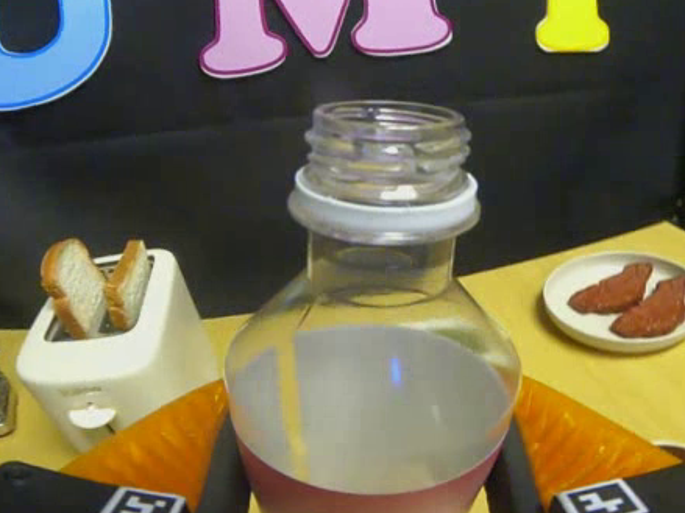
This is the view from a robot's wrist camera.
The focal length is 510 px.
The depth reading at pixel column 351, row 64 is 621mm.
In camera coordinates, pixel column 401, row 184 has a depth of 83mm.
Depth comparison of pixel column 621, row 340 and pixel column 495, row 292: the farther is pixel column 495, row 292.
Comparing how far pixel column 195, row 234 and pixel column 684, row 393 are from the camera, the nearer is pixel column 684, row 393.
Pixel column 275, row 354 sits 98mm from the camera.
